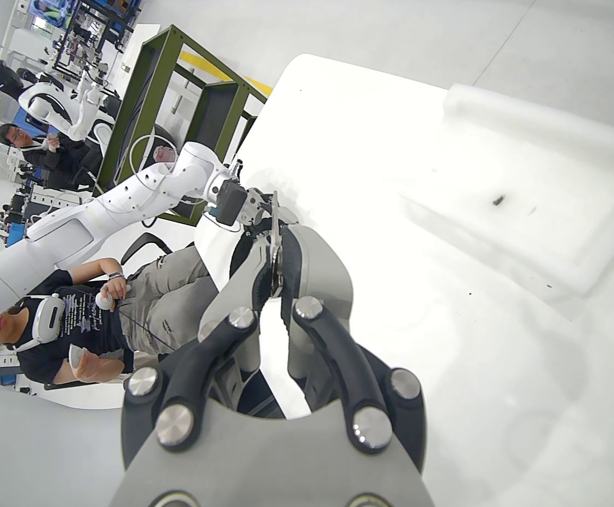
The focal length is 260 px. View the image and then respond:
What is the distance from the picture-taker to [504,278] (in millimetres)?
339

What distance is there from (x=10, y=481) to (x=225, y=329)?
433 millimetres

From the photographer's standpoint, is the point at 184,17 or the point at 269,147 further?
the point at 184,17

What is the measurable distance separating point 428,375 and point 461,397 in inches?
1.76

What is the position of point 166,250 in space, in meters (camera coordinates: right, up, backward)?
(-0.617, 0.012, -1.088)

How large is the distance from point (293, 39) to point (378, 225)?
169.3 centimetres

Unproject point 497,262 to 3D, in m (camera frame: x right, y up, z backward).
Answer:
(0.241, -0.012, -0.344)

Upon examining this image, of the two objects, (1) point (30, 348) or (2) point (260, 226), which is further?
(1) point (30, 348)

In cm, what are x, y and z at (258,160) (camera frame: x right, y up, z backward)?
(-12.8, 23.6, -65.7)

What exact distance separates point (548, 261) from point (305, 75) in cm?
59.6

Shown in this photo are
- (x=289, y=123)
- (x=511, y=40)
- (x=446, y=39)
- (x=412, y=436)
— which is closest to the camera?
(x=412, y=436)

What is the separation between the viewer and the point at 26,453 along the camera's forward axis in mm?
277

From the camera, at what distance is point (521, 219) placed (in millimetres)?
324

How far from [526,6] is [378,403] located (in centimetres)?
144.7

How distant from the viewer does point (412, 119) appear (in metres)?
0.439

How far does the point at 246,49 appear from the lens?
181.3 centimetres

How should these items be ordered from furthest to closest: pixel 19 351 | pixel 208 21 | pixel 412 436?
pixel 208 21 > pixel 19 351 > pixel 412 436

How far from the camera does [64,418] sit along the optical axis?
0.359m

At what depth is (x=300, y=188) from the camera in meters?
0.560

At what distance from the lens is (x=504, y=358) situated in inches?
12.82

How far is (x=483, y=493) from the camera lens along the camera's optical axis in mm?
310

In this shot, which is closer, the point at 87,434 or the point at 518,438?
the point at 518,438

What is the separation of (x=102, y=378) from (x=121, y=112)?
3.499ft
